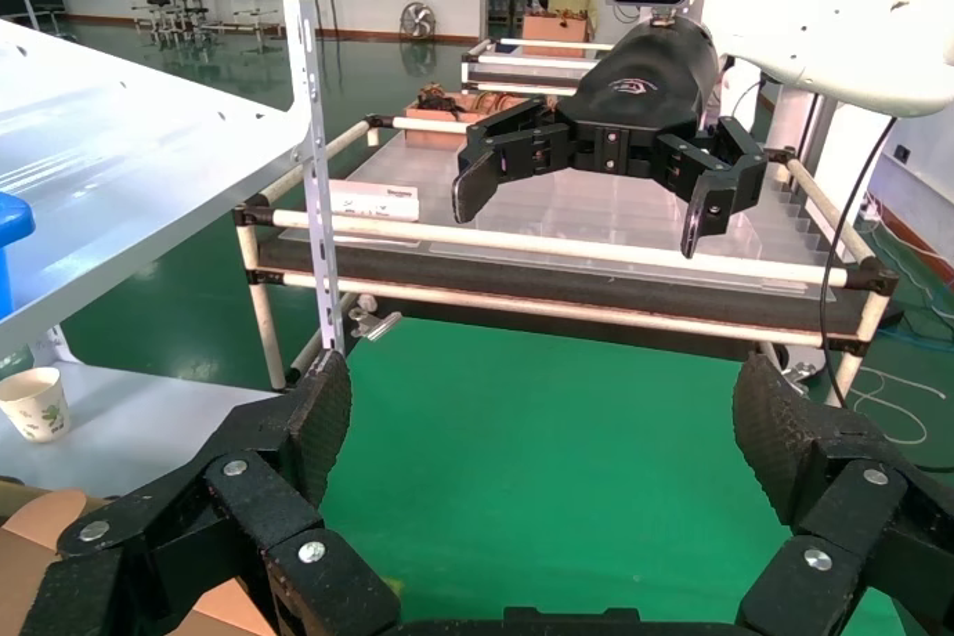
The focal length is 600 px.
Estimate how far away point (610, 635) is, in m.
0.07
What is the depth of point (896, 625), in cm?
48.7
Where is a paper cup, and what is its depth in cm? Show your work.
Location: (29, 393)
Opposite edges: (22, 372), (39, 441)
Span in pixels = √((39 - 22)² + (441 - 372)²) = 71 px
Actual span ≈ 9.1 cm
Depth = focal length × actual span / span in pixels = 600 × 9.1 / 71 = 76.9 cm
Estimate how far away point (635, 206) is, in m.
1.22
